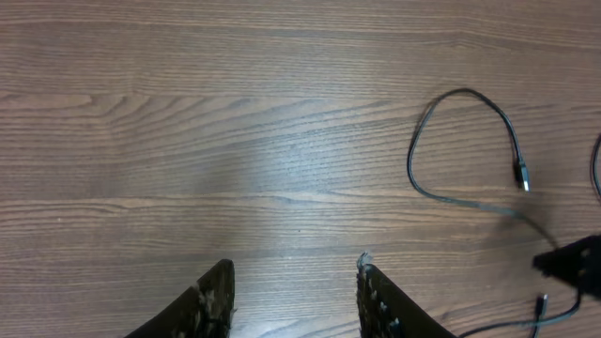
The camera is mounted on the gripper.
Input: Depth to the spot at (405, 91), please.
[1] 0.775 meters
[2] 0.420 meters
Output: [2]
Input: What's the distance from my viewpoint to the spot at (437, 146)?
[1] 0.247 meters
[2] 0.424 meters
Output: [2]
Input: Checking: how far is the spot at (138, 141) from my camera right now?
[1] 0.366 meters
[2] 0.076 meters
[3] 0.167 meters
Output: [1]
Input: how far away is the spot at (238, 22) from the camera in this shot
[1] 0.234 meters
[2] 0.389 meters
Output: [2]
